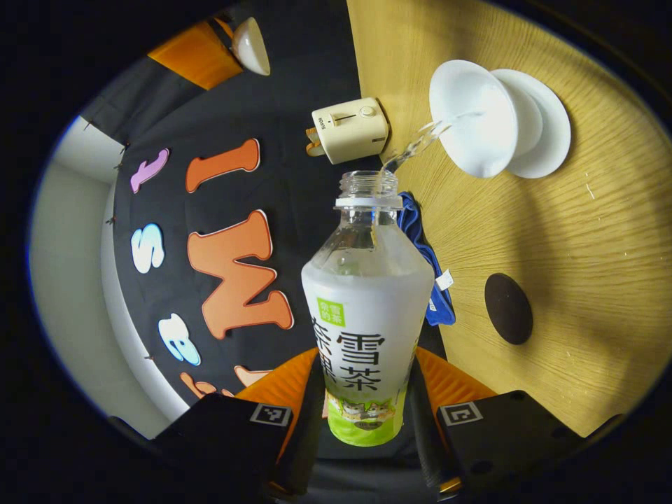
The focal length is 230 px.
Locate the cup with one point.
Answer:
(476, 122)

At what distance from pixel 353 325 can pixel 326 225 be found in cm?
51.5

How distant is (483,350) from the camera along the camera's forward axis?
26.1 cm

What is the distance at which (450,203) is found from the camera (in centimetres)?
26.9

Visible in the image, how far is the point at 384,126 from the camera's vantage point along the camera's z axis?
384mm

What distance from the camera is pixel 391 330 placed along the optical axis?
0.077 m

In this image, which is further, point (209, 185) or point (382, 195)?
point (209, 185)

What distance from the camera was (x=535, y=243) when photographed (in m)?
0.126

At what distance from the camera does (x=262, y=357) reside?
0.546 meters

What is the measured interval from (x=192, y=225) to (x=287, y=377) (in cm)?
69.8

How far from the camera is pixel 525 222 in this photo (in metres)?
0.132

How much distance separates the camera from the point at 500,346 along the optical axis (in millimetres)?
209

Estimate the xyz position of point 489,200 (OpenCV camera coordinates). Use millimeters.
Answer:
(148, -59, 176)

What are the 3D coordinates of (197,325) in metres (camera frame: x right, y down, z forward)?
(-0.462, 0.265, 0.591)

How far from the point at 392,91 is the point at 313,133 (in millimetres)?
223

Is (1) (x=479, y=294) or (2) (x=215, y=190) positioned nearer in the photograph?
(1) (x=479, y=294)

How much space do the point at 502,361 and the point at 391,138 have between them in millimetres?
517

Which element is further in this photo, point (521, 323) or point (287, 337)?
point (287, 337)
